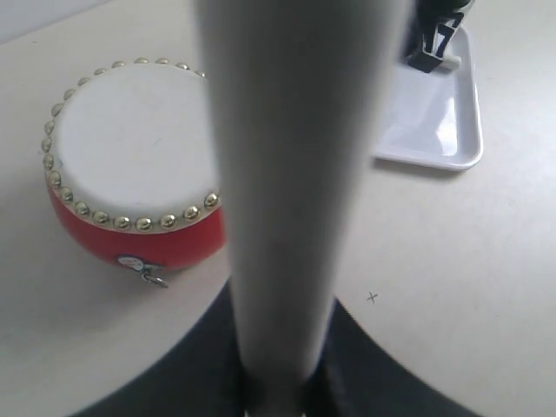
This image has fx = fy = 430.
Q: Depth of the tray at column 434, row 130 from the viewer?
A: 16.7 in
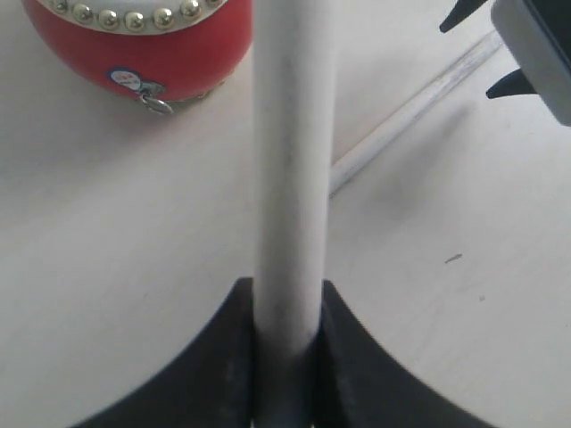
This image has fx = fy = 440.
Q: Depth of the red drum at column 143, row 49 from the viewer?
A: 9.0 in
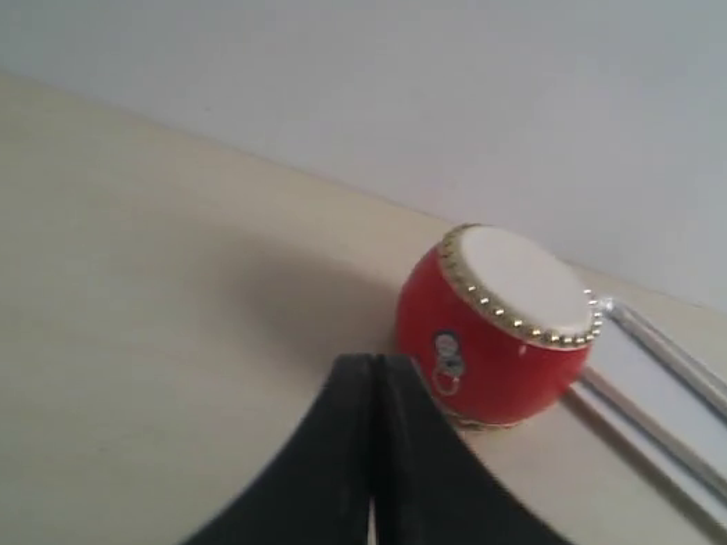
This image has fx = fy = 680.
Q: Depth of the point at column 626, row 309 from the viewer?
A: 28.2 in
